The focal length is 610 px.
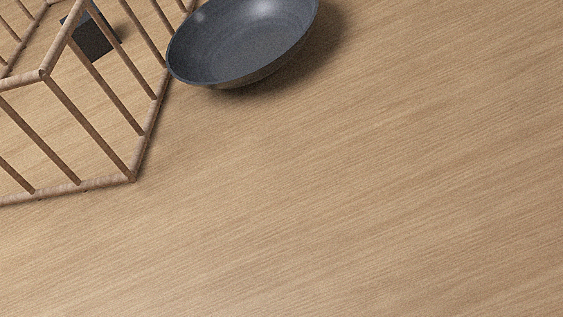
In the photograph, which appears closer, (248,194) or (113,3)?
(248,194)

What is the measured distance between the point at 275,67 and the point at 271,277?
19.1cm

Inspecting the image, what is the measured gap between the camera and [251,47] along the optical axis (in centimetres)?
57.8

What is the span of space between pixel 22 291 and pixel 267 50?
0.295 m

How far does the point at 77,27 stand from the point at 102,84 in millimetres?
198

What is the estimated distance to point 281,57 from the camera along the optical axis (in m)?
0.499

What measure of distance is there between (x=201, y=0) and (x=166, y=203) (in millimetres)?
298

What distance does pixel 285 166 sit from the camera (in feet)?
1.507

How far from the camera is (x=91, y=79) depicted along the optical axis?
0.664m

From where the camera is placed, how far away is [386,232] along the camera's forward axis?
386 mm

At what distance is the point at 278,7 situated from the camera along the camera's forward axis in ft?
1.935

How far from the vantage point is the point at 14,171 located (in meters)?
0.526

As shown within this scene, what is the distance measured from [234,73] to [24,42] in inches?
14.65

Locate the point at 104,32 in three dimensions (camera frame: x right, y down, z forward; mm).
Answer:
(-150, -107, 514)

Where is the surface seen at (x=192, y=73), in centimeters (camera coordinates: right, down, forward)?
(-8.3, -7.9, 56.3)

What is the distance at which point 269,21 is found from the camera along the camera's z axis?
59.3cm

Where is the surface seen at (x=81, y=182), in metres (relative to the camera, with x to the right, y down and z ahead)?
(-0.175, 0.021, 0.527)

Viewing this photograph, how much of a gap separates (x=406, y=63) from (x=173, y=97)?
224 millimetres

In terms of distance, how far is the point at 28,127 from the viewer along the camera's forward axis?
0.478 metres
